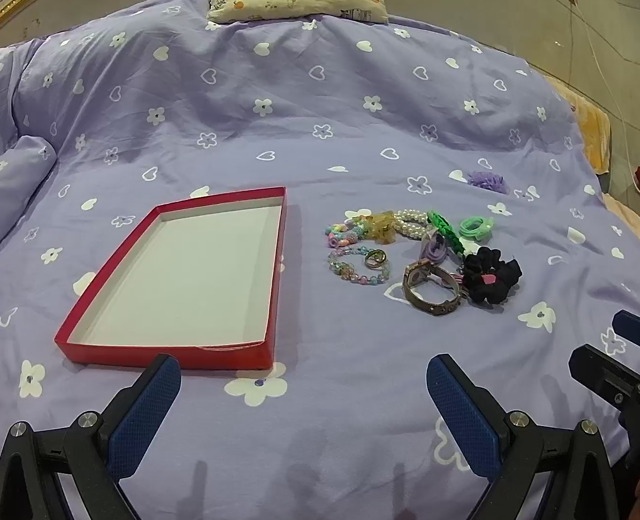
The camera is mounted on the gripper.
range to the purple bedspread at (318, 117): 59.4 cm
camera range to the red tray at (264, 357): 18.7 cm
point (422, 240) depth: 31.7 cm
range to point (259, 162): 51.8 cm
